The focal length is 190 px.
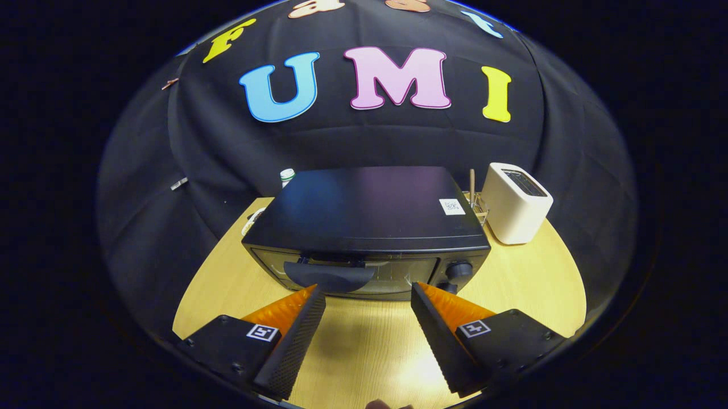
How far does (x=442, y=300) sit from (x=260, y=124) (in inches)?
34.63

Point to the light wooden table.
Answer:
(529,278)

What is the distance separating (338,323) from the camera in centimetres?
26.3

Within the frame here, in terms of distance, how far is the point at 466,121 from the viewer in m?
0.602

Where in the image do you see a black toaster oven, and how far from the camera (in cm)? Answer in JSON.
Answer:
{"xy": [367, 219], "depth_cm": 22.8}

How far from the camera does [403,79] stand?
0.508 m

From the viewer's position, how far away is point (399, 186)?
287 mm

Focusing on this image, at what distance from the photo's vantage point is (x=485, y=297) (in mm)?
264

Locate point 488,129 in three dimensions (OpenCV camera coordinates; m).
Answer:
(0.522, -0.414, 0.611)

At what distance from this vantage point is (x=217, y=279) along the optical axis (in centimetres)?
33.7

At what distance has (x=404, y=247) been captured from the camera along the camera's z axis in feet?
0.612

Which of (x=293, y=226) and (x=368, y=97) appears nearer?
(x=293, y=226)

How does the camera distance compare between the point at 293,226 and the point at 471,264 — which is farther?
the point at 293,226

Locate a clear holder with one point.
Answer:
[473,195]

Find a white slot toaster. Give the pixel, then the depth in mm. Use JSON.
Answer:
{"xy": [516, 202], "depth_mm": 299}

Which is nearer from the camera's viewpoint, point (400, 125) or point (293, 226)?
point (293, 226)

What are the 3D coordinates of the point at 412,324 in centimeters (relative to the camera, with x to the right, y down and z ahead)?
(7.3, 21.5, 25.0)

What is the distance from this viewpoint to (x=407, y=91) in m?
0.541

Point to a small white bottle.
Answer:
[288, 176]

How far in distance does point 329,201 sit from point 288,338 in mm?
223

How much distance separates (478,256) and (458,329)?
0.141 metres

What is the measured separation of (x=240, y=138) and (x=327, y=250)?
808mm
